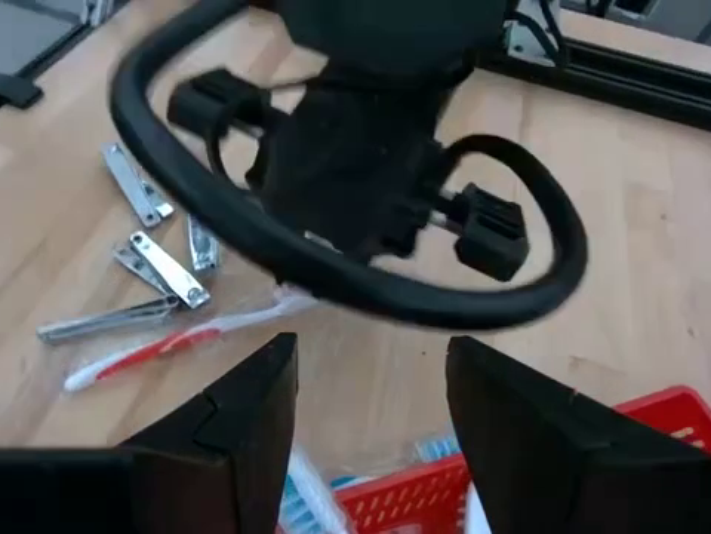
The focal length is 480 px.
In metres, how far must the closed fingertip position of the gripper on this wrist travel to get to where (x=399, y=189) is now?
0.08

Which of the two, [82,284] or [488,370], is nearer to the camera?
[488,370]

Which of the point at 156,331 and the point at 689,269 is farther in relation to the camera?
the point at 689,269

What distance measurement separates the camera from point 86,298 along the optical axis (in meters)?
0.28

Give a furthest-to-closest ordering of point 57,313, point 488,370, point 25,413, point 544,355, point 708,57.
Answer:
point 708,57 → point 544,355 → point 57,313 → point 25,413 → point 488,370

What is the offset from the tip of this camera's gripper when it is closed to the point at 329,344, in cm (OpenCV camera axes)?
(-1.9, 2.8, 18.4)

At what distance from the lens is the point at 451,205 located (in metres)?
0.23

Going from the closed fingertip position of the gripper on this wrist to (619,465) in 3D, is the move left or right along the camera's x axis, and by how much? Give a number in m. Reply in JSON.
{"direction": "right", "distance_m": 0.026}

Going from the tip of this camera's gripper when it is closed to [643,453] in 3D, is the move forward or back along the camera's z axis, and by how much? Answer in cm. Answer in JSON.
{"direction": "back", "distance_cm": 5.1}

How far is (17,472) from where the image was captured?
34mm

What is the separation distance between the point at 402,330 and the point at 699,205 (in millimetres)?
299

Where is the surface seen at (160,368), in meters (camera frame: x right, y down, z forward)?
(-0.111, 0.058, 0.268)

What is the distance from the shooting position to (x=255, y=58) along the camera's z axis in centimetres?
45.4

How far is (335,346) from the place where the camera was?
294 mm

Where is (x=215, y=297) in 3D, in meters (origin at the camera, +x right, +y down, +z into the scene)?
(-0.089, 0.019, 0.300)

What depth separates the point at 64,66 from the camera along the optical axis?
1.334 ft

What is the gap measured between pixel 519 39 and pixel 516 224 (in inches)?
13.50

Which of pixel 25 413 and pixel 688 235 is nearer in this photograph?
pixel 25 413

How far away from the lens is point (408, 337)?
1.003ft

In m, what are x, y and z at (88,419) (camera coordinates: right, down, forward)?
(-0.142, 0.081, 0.245)

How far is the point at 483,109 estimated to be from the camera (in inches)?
18.02

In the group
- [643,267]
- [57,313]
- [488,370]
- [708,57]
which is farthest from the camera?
[708,57]

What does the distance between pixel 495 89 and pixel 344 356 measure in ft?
1.07

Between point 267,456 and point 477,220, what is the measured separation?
17.1cm

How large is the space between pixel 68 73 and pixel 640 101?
532mm

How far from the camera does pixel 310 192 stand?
0.17 metres

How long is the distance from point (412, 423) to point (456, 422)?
0.609ft
